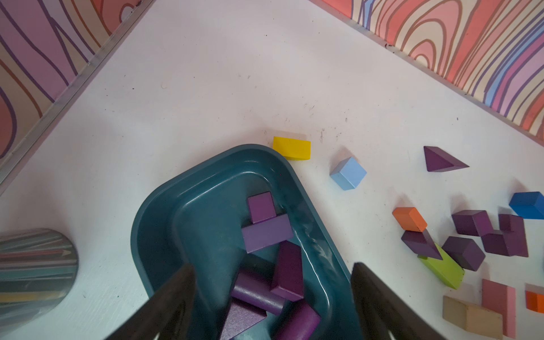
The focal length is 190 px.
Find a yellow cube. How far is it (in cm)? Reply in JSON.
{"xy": [293, 149], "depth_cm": 26.2}
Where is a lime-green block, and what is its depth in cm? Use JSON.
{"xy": [446, 269], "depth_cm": 26.9}
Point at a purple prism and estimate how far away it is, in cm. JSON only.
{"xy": [288, 281], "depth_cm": 20.3}
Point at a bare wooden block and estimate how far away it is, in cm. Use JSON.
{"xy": [473, 318], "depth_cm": 24.8}
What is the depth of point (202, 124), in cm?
26.1
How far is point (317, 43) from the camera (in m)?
0.323
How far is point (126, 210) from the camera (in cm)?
22.6
